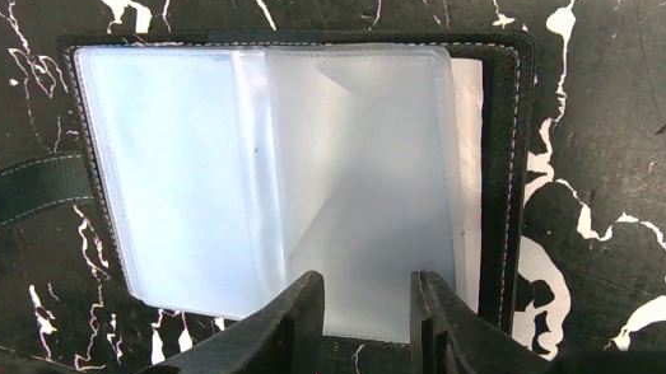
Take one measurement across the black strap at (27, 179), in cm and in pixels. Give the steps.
Physical size ≈ 1.8 cm
Edges: (22, 163), (38, 210)
Apparent size = √((38 - 22)² + (210 - 163)²) = 50 px
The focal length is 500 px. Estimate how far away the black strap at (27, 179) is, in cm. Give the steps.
Distance = focal length × physical size / apparent size = 500 × 1.8 / 50 = 18.0 cm
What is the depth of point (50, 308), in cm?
23.1
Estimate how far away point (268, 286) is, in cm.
17.7
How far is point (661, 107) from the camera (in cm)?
13.2
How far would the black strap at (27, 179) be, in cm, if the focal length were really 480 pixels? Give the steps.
Distance = focal length × physical size / apparent size = 480 × 1.8 / 50 = 17.3 cm
